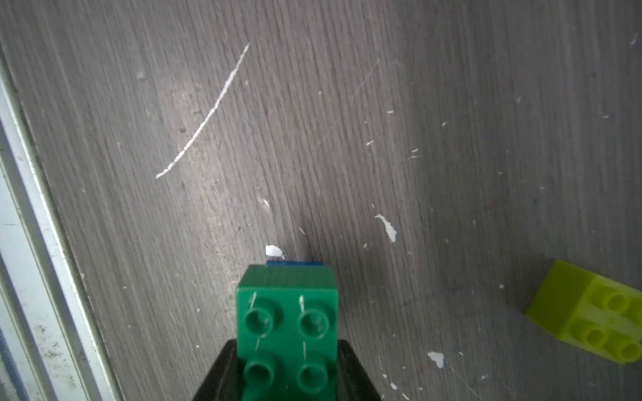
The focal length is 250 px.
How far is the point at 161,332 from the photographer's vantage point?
5.45 inches

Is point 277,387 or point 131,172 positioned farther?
point 131,172

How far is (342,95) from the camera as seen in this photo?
126mm

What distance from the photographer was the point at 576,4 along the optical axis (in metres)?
0.125

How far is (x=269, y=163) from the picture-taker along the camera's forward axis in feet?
0.420

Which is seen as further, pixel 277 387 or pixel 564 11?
pixel 564 11

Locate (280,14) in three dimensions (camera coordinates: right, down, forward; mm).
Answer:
(-20, -81, 120)

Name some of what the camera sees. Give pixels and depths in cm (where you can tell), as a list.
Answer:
- blue brick (291,267)
- dark green lego brick (286,324): 7.6 cm

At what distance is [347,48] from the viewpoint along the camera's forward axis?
0.404 ft

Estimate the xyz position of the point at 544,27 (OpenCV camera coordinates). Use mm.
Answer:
(97, -71, 126)

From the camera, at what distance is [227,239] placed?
132 millimetres

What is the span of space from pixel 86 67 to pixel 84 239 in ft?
0.286

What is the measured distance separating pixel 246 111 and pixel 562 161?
15.2cm

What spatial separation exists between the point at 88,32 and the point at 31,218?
0.336 ft

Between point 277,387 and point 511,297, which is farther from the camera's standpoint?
point 511,297

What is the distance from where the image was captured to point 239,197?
0.130m

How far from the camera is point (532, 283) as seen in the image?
0.140 metres

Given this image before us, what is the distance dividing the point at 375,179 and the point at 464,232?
0.167 feet
